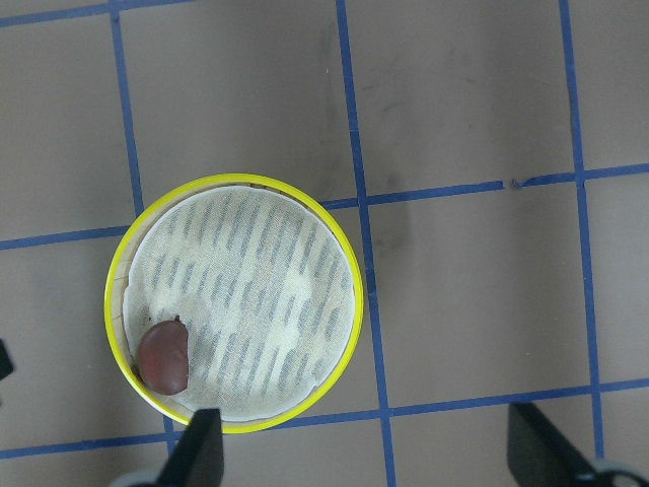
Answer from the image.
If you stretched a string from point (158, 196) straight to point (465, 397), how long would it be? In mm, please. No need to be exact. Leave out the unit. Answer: 410
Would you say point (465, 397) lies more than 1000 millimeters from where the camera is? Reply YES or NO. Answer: NO.
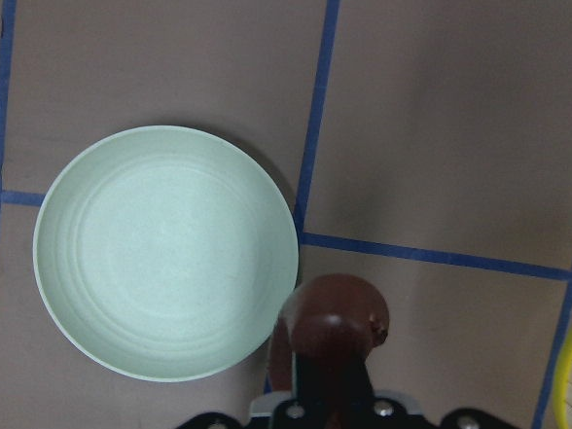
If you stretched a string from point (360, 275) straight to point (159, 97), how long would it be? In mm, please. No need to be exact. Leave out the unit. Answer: 219
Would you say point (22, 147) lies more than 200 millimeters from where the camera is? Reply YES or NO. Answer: YES.
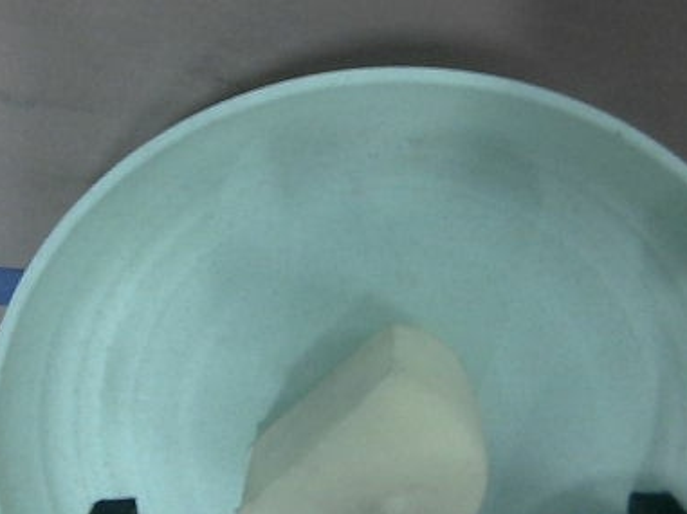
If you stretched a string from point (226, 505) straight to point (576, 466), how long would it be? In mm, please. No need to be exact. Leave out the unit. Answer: 95
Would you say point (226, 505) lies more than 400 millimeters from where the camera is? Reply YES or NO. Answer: NO.
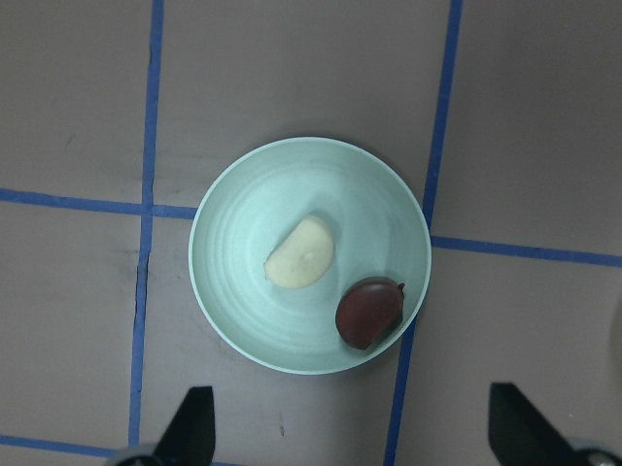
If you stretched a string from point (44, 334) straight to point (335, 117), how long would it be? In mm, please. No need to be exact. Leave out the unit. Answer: 333
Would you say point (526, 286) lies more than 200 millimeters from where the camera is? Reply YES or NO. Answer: YES.
